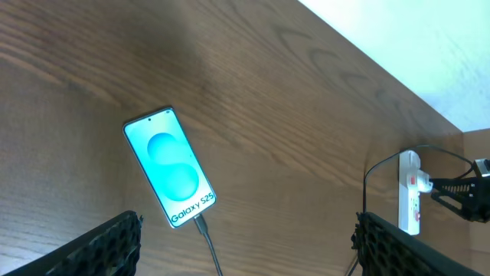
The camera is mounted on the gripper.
(1) check: width of the phone < 89 millimeters?
(a) Yes
(b) No
Solution: a
(2) wondering how long the phone is
(a) 146 millimeters
(b) 447 millimeters
(c) 83 millimeters
(d) 255 millimeters
Solution: a
